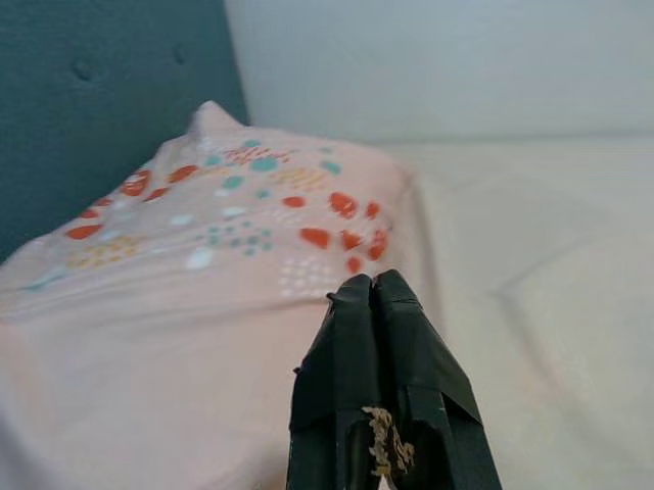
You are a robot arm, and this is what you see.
Input: From the camera, how far is the pillow at <204, 266>? A rough figure will do.
Output: around 12 in
Input: Distance of the surface at <648, 267> from the lens? A rough figure will do.
Output: around 17 in
Input: Find the depth of the surface at <74, 436>. A rough figure will do.
Output: around 8 in
